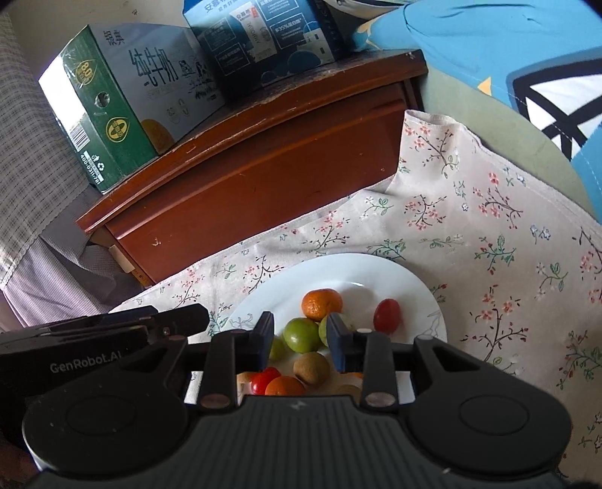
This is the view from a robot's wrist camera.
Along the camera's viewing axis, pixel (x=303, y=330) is 21.3 cm out.
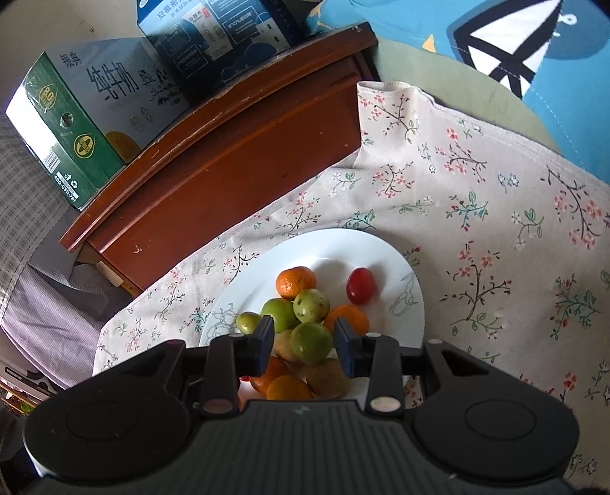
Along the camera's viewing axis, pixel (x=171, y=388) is 6.4 cm out.
